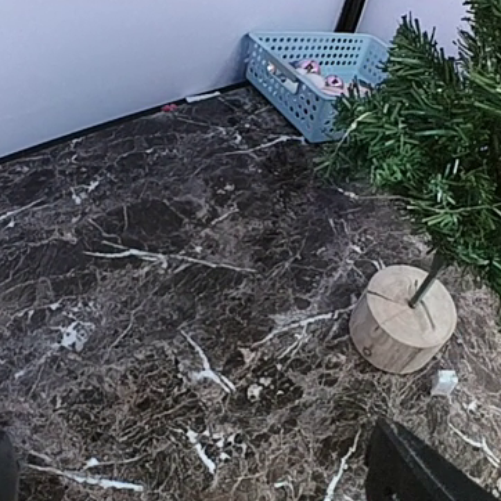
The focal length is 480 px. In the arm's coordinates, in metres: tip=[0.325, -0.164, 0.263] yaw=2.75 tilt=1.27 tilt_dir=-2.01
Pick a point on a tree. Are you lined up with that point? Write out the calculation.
Tree: pixel (500, 141)
Spot straight below the gripper: below the picture
Offset right in the picture ≈ 0.176 m
Offset up in the picture ≈ 0.158 m
Picture right, in the arm's axes = (cos(yaw), sin(yaw)) = (cos(2.75), sin(2.75)) = (-0.924, 0.382)
Picture up, in the arm's axes = (-sin(yaw), cos(yaw)) = (-0.382, -0.924)
Move = offset right × picture right + offset up × picture up = 0.176 × (-0.924, 0.382) + 0.158 × (-0.382, -0.924) = (-0.223, -0.079) m
Target = tip + move = (0.325, -0.164) + (-0.223, -0.079) = (0.102, -0.243) m
Length of the move = √((-0.223)² + (-0.079)²) = 0.237 m
Lined up (within 0.02 m)? 0.237 ≥ 0.02, so no
